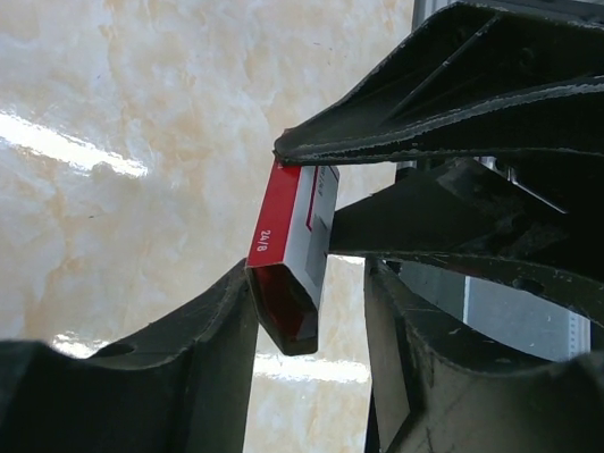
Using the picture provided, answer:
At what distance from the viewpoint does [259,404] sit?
0.286 meters

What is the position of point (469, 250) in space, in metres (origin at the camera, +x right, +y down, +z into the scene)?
(0.056, 0.008, 0.147)

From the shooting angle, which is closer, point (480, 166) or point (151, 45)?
point (480, 166)

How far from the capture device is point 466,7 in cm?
13.7

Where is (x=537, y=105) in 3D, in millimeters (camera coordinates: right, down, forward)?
(57, -29, 105)

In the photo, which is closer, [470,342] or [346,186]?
[470,342]

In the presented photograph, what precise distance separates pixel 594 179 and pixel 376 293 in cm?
8.0

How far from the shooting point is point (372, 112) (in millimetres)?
141

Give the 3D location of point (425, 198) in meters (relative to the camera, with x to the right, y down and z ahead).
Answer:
(0.047, -0.011, 0.170)

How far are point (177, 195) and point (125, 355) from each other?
0.194 meters

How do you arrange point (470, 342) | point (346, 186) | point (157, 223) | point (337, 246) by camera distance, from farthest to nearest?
point (346, 186) > point (157, 223) > point (337, 246) > point (470, 342)

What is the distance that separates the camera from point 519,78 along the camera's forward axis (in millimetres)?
128

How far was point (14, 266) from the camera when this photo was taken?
0.198 m

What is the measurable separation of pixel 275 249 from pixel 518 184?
10.3 cm

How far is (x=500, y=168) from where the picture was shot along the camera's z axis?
17.2cm

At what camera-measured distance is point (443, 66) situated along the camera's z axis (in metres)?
0.133

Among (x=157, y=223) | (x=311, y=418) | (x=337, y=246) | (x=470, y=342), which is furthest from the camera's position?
(x=311, y=418)

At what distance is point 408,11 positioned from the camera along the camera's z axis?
0.442 meters

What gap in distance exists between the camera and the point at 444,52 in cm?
14.6

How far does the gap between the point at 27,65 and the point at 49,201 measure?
64mm

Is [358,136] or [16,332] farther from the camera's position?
[16,332]

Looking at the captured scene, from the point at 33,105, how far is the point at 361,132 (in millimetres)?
163

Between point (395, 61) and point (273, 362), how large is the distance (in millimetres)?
214
